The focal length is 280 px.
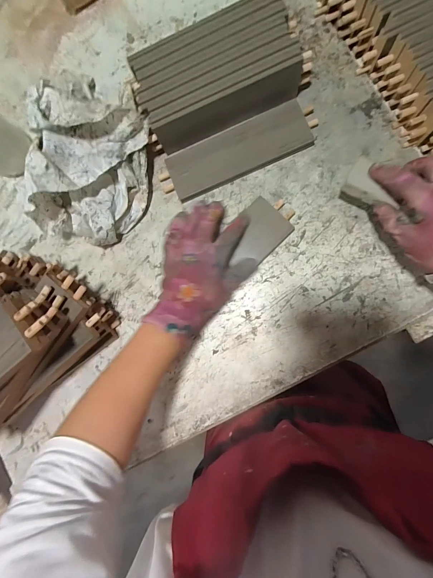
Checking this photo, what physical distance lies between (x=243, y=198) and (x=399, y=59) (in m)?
0.26

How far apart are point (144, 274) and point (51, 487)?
26.7cm

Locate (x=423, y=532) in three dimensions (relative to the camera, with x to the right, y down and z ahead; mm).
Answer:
(113, 133, 152)

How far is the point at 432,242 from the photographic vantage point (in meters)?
0.28

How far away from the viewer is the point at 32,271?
1.134 feet

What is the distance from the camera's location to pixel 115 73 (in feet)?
1.42

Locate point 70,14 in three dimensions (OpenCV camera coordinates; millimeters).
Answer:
(-232, -435, 442)

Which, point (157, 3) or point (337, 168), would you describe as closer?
point (337, 168)

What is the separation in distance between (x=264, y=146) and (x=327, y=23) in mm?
206

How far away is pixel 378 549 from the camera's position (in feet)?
0.51

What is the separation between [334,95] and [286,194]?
0.16 metres

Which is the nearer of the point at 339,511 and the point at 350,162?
the point at 339,511

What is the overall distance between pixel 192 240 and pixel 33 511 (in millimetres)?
288

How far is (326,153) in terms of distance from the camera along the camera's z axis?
1.278ft

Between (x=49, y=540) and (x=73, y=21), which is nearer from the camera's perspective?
(x=49, y=540)

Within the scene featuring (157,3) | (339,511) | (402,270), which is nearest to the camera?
(339,511)

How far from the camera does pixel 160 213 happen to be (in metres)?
0.42

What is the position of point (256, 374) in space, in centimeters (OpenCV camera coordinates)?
(5.5, 11.8, 38.6)

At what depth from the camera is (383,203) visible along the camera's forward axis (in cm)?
31.8

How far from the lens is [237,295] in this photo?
1.300 feet

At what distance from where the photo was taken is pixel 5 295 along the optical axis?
0.29 m

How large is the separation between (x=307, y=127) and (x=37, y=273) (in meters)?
0.41

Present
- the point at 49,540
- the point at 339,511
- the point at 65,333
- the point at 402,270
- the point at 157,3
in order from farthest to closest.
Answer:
the point at 157,3 → the point at 402,270 → the point at 65,333 → the point at 49,540 → the point at 339,511
